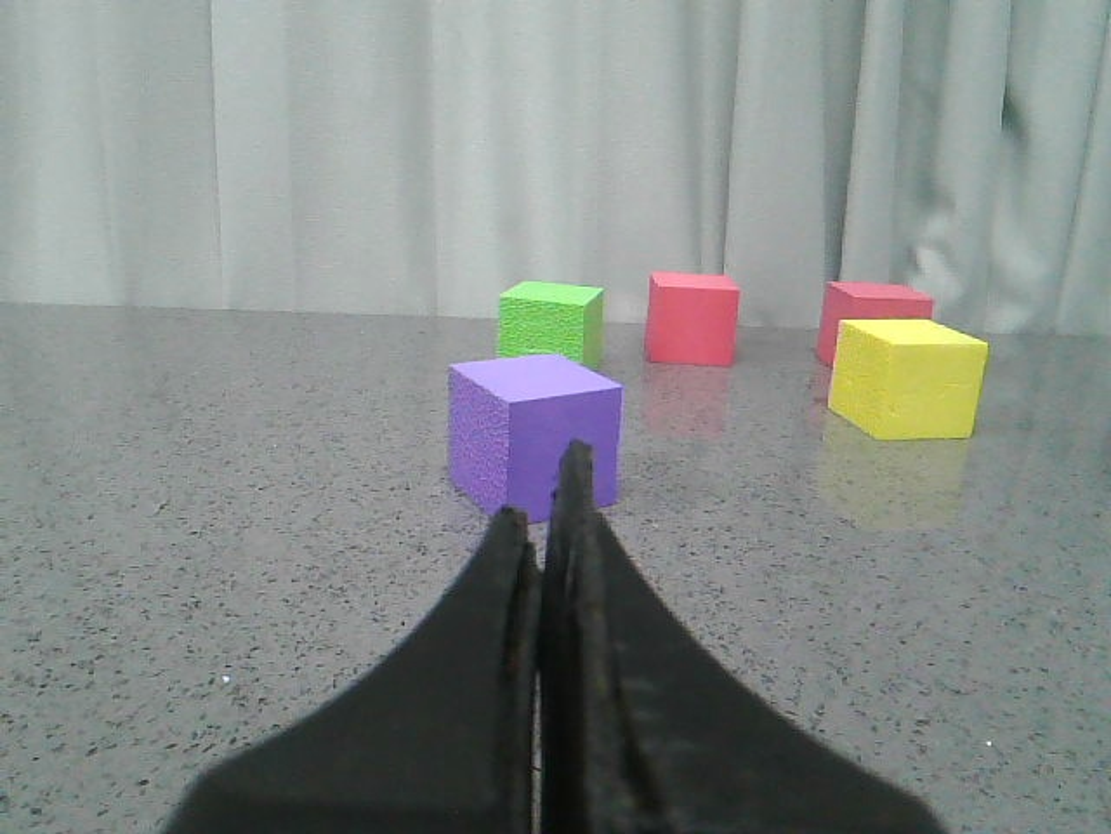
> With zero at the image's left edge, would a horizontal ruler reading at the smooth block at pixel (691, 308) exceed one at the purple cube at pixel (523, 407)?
Yes
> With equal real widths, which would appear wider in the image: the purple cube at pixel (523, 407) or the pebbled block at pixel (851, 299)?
The purple cube
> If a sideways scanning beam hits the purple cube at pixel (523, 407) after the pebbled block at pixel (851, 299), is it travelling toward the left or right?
Left
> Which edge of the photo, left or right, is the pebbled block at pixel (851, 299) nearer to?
Right
